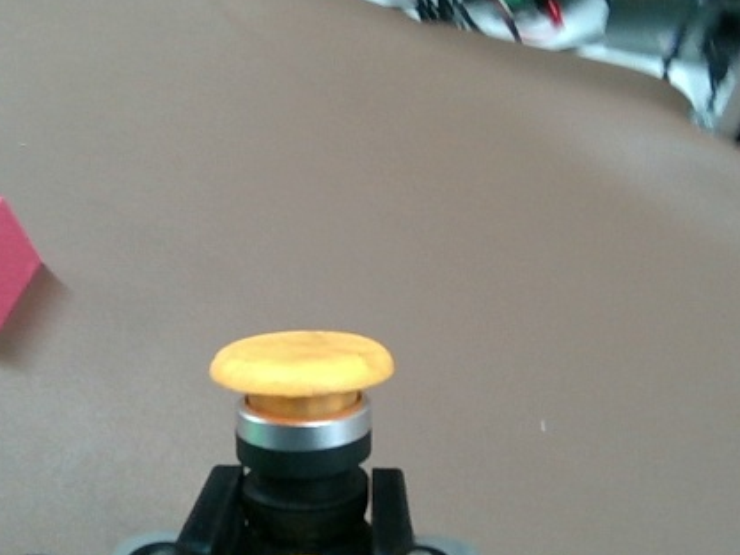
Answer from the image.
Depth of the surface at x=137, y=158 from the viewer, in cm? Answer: approximately 50.2 centimetres
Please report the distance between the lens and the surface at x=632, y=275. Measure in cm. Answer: approximately 41.3 centimetres
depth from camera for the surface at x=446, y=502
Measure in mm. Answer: approximately 331 millimetres
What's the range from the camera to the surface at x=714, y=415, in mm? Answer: approximately 354 millimetres
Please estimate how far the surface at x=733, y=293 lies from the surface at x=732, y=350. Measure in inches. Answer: approximately 1.6 inches
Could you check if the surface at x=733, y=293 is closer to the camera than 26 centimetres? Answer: no
